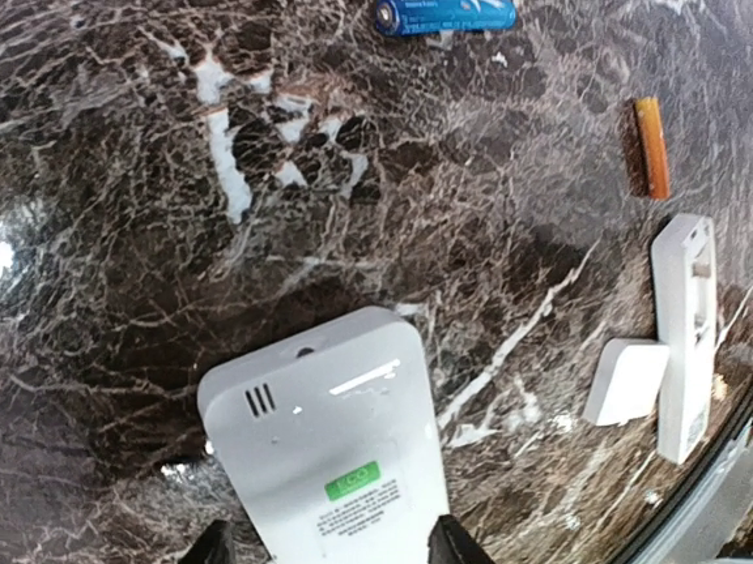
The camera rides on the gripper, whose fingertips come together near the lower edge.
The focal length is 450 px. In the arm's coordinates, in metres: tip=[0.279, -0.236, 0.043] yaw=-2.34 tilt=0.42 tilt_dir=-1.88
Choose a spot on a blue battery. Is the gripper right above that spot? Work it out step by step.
Blue battery: at (403, 13)
Where the gripper would land: (313, 505)
Offset right in the image ≈ 0.028 m
Offset up in the image ≈ 0.120 m
Image right, in the arm's axes = (cos(yaw), sin(yaw)) = (cos(-2.34), sin(-2.34)) = (-0.696, -0.718)
Image up, in the arm's axes = (-sin(yaw), cos(yaw)) = (0.718, -0.696)
Move = offset right × image right + offset up × image up = 0.028 × (-0.696, -0.718) + 0.120 × (0.718, -0.696) = (0.067, -0.104) m
New position = tip + move = (0.279, -0.236) + (0.067, -0.104) = (0.346, -0.340) m
Distance to move = √(0.067² + (-0.104)²) = 0.124 m
Lined up (within 0.02 m)? 0.124 ≥ 0.02, so no
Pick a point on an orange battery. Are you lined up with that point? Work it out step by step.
Orange battery: at (646, 107)
Where the gripper would land: (313, 505)
Offset right in the image ≈ 0.145 m
Offset up in the image ≈ 0.116 m
Image right, in the arm's axes = (cos(yaw), sin(yaw)) = (cos(-2.34), sin(-2.34)) = (-0.696, -0.718)
Image up, in the arm's axes = (-sin(yaw), cos(yaw)) = (0.718, -0.696)
Move = offset right × image right + offset up × image up = 0.145 × (-0.696, -0.718) + 0.116 × (0.718, -0.696) = (-0.018, -0.185) m
New position = tip + move = (0.279, -0.236) + (-0.018, -0.185) = (0.261, -0.421) m
Distance to move = √((-0.018)² + (-0.185)²) = 0.186 m
Lined up (within 0.02 m)? 0.186 ≥ 0.02, so no
